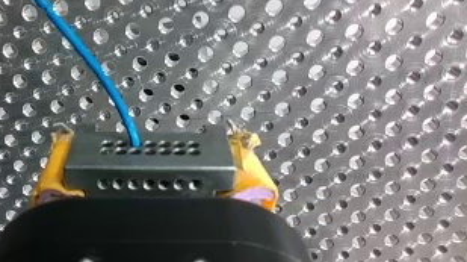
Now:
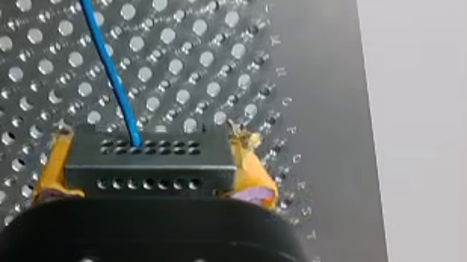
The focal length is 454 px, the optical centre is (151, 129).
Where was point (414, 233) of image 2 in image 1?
out of view
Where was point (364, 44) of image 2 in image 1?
out of view
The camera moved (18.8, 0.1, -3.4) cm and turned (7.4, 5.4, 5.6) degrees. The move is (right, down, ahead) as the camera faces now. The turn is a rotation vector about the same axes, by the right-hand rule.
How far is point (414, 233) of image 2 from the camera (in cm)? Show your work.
In image 1: out of view, so can't triangulate
Depth by eye ≈ 34.6 cm
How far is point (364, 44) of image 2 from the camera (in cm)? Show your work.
In image 1: out of view, so can't triangulate
Depth by eye ≈ 30.2 cm
